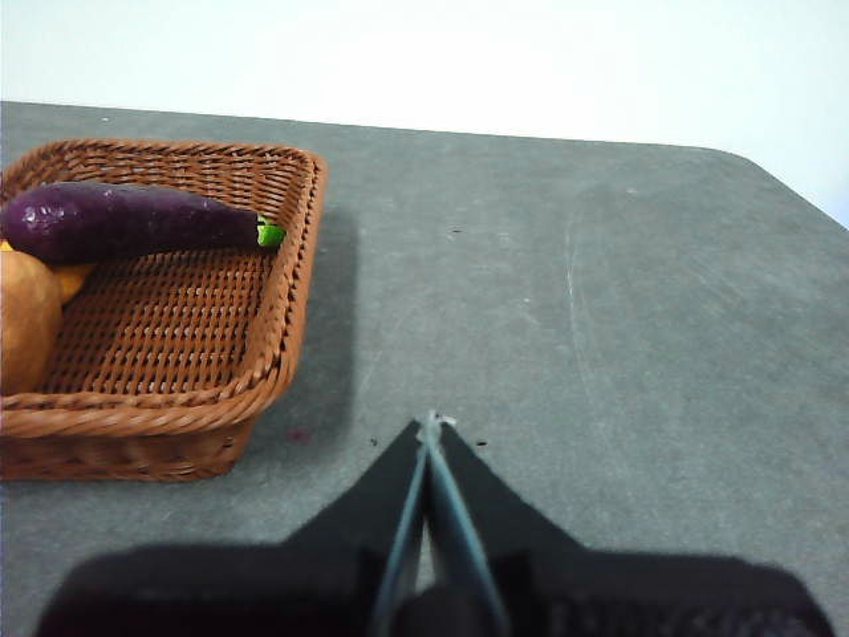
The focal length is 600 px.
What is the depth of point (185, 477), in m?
0.257
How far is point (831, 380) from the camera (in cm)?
36.4
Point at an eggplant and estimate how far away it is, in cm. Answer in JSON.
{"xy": [63, 222], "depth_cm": 28.2}
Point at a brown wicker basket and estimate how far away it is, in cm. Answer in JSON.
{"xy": [178, 345], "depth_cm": 31.8}
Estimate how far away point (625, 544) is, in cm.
25.4
